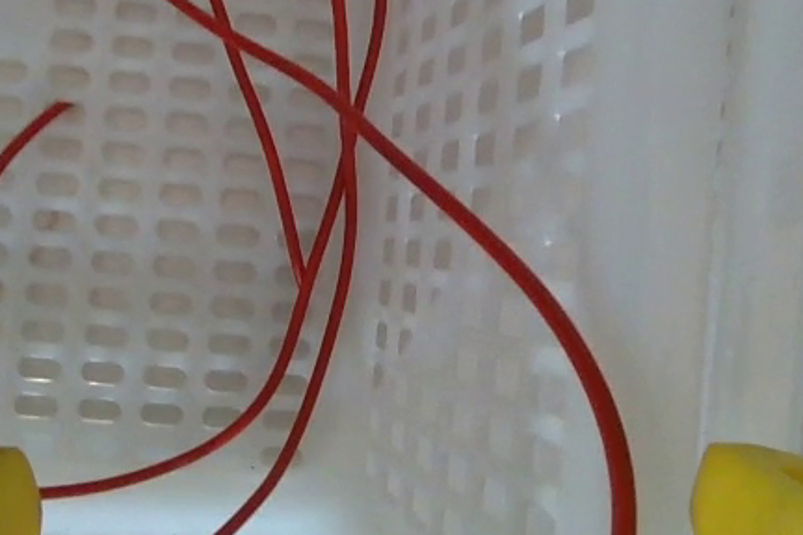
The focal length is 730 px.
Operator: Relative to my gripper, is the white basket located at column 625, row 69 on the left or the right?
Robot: Right.
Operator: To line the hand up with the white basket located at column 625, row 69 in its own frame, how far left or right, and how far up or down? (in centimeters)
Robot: Right 3.7 cm / up 4.5 cm.
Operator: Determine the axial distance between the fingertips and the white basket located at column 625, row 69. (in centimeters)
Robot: 3.4 cm.
